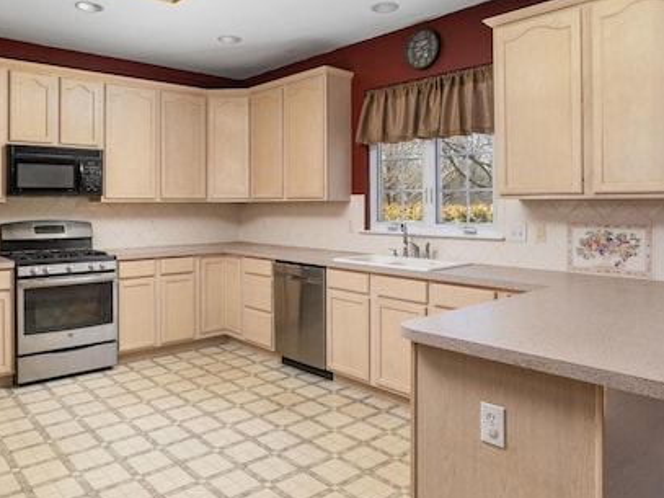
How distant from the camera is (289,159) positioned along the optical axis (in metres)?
4.57

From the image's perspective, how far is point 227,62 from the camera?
16.0ft

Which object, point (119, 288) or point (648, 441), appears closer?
point (648, 441)

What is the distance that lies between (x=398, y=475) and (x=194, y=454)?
103 centimetres

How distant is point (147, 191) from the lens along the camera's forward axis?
4.56 metres

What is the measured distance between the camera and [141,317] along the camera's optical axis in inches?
169

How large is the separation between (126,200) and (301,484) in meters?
2.92

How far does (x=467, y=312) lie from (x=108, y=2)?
9.71ft

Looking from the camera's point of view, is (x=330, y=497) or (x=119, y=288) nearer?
(x=330, y=497)

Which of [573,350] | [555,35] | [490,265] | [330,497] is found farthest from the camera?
[490,265]

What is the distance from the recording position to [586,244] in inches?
123

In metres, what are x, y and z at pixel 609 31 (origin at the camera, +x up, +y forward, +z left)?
(1.04, 2.67, -1.31)

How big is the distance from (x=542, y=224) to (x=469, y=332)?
6.24 ft

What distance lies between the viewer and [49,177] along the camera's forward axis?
395 centimetres

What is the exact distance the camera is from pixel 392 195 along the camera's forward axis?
168 inches

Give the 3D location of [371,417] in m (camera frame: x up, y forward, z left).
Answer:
(-1.02, 3.34, -0.23)

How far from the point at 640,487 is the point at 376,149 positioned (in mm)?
3152

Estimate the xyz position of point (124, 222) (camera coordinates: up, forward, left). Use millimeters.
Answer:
(239, 4767, 1897)

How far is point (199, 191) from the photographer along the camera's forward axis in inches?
193

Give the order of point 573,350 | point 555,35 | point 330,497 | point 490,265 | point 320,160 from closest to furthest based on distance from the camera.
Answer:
1. point 573,350
2. point 330,497
3. point 555,35
4. point 490,265
5. point 320,160

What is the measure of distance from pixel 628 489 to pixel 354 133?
133 inches

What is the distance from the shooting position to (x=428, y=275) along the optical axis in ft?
10.6

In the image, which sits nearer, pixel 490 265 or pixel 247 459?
pixel 247 459
